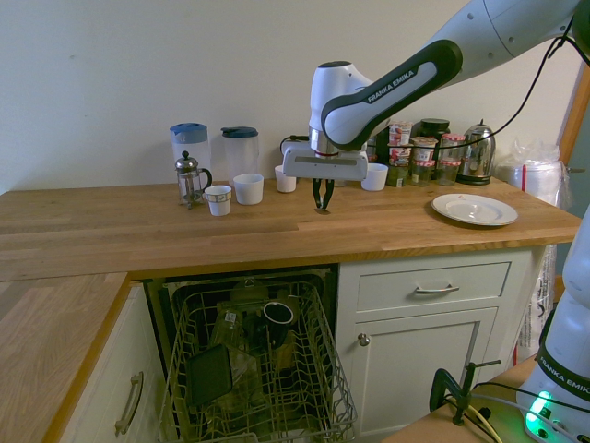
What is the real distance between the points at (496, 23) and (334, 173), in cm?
42.6
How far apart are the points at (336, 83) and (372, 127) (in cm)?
14.7
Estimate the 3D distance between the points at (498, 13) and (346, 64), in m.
0.281
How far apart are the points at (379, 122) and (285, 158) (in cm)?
27.6
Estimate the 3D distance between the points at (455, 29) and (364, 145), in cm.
29.6
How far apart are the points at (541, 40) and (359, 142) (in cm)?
29.6
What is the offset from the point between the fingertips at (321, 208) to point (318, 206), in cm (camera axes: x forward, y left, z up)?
-1.6, 0.8, 0.4
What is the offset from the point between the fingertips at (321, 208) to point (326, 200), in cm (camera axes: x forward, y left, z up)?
-2.6, -1.2, 1.7
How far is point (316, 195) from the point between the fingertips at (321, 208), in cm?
4.7
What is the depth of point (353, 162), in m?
0.845
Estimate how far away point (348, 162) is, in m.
0.846
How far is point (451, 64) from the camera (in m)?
0.548
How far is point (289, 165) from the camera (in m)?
0.858
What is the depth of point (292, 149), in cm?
83.5
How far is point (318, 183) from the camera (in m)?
0.887
